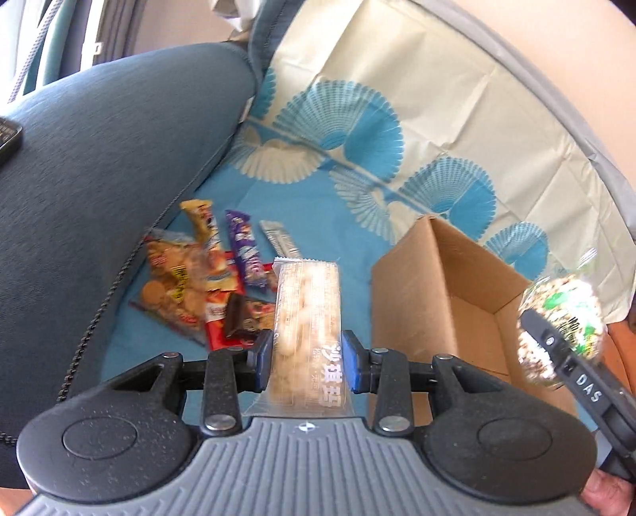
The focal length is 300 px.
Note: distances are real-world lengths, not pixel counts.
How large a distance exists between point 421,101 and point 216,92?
1.341 ft

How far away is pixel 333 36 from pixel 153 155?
1.429 ft

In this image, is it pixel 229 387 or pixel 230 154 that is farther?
pixel 230 154

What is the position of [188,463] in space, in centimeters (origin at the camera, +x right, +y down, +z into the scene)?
(-2.4, 4.0, 4.6)

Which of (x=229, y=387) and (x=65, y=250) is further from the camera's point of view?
(x=65, y=250)

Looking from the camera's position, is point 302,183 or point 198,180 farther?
point 302,183

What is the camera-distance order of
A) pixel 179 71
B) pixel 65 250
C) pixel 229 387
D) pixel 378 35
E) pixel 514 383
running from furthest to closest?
pixel 378 35 > pixel 514 383 > pixel 179 71 > pixel 65 250 > pixel 229 387

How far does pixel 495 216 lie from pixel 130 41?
1.141m

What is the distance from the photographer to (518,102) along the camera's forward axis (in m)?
0.479

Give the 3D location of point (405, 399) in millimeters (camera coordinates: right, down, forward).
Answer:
(26, 36, 72)

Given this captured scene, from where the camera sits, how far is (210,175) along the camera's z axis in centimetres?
45.0

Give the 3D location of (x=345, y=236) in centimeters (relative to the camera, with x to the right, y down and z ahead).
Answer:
(6.0, -4.8, 48.7)

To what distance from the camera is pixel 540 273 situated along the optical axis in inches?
28.74

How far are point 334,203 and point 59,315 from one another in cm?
46.5

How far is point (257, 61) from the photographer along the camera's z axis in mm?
463

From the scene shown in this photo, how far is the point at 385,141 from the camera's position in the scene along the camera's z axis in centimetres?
55.9

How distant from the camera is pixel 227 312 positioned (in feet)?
0.954

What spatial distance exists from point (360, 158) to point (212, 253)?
39.8 centimetres

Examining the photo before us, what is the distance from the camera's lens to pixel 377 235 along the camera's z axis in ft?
1.740

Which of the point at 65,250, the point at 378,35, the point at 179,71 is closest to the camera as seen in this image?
the point at 65,250

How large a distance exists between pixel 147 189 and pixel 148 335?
13.8 centimetres

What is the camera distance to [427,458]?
0.159ft

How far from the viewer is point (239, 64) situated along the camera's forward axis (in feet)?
1.411
